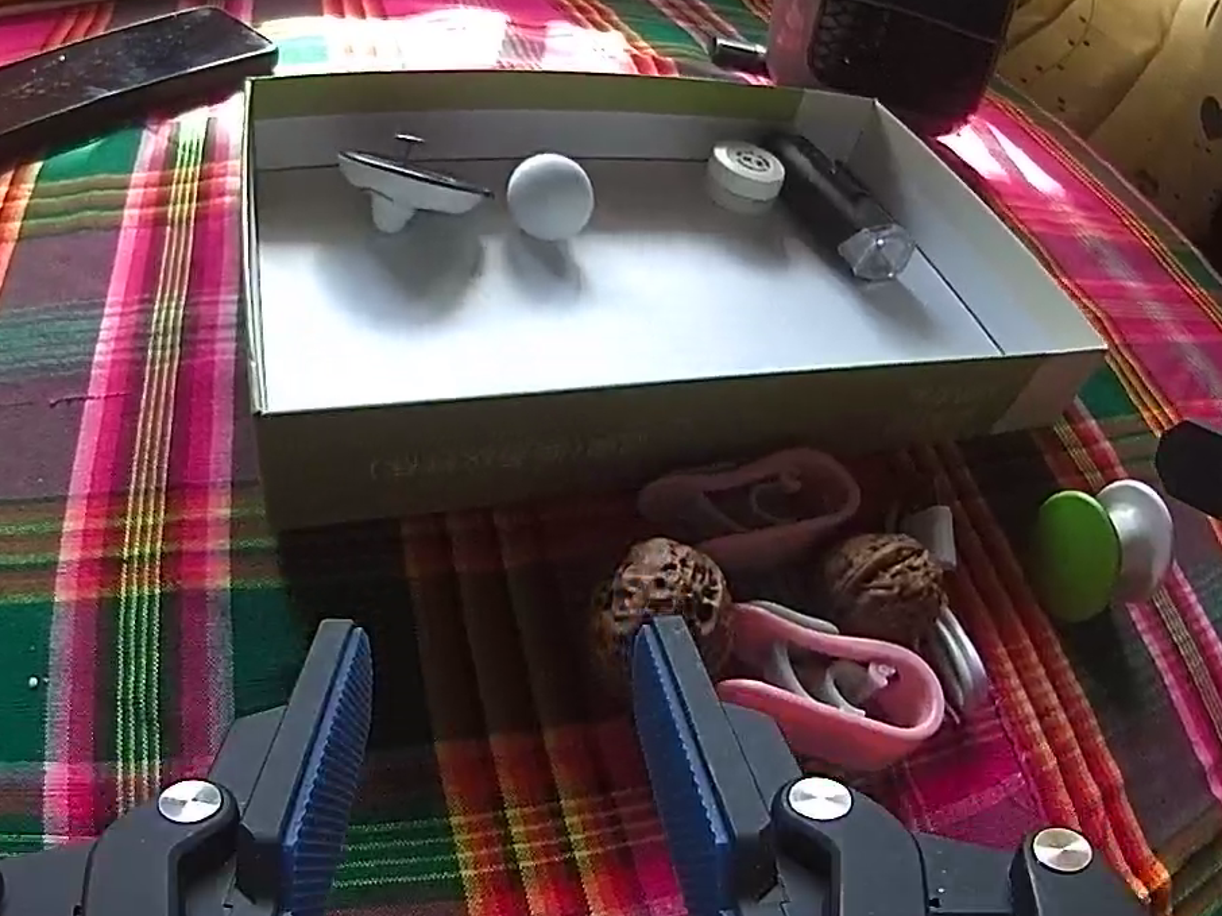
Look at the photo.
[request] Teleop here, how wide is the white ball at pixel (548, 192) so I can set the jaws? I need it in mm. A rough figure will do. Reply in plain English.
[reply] It's about 26 millimeters across.
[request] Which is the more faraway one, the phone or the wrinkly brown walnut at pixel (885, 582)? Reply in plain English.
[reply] The phone is the more distant one.
